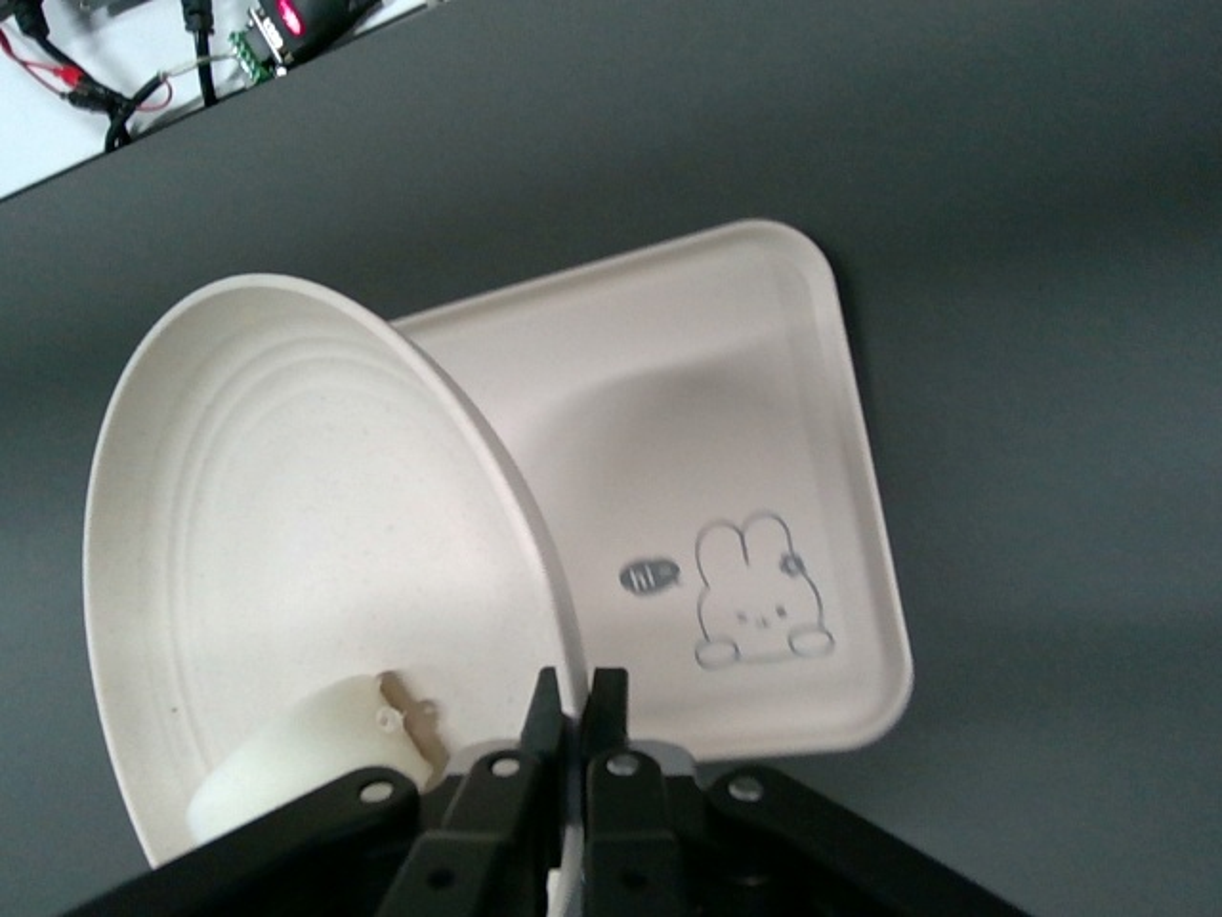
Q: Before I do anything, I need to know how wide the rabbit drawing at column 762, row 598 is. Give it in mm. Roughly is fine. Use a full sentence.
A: The true width of the rabbit drawing at column 762, row 598 is 50mm.
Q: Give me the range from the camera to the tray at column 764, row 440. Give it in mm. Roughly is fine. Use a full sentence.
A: The camera sees the tray at column 764, row 440 at a depth of 321mm.
